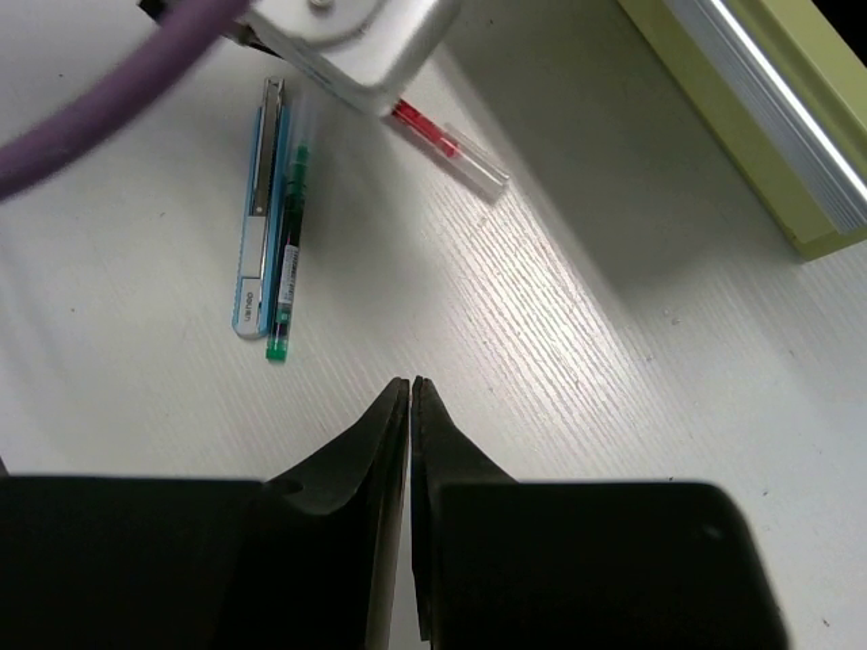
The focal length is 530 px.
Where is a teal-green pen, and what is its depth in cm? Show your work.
Position in the image: (302, 118)
Edge pixels: (277, 361), (304, 95)
Size in the image = sqrt((304 - 277)^2 + (361 - 95)^2) = 267 px
True size: about 14.5 cm
Distance from the camera = focal length * true size / size in the image = 530 * 14.5 / 267 = 28.8 cm
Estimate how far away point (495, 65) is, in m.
0.28
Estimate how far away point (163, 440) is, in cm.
26.9
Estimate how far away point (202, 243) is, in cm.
28.1
